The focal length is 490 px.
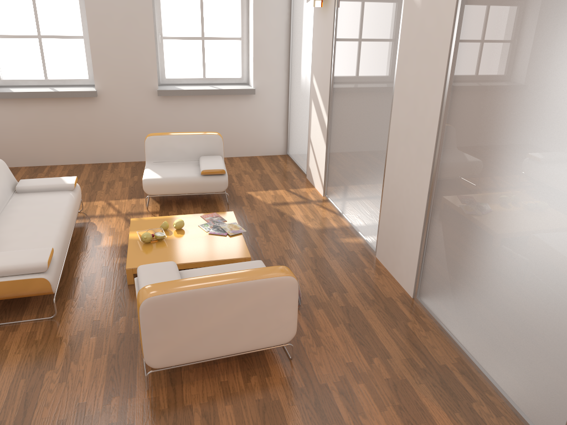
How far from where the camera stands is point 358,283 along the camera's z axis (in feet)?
13.2

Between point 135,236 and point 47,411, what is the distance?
6.25 ft

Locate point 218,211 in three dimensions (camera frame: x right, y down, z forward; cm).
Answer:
(-70, -1, 535)

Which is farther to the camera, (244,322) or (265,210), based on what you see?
(265,210)

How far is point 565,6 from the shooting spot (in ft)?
7.36

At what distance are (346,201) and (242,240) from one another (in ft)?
4.40

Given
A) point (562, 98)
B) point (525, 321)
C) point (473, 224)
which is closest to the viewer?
point (562, 98)

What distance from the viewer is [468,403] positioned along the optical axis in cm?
283

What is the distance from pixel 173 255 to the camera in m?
4.07

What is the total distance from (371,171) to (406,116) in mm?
835

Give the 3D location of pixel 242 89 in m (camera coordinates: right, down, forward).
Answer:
(-0.57, -1.71, 6.84)

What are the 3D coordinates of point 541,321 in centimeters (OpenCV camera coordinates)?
(133, 56, 253)

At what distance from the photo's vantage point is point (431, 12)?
3295 mm

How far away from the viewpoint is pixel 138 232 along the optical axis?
4.38 meters

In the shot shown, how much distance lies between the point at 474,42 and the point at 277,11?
428cm

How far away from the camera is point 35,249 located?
3539 millimetres

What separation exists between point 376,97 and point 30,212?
318cm

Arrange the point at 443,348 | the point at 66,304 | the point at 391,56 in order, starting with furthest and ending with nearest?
the point at 391,56 → the point at 66,304 → the point at 443,348

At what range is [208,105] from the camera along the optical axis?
22.6 ft

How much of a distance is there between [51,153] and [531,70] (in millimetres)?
6054

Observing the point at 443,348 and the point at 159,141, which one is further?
the point at 159,141

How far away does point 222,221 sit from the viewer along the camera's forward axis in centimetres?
474

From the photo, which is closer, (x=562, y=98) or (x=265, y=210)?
(x=562, y=98)
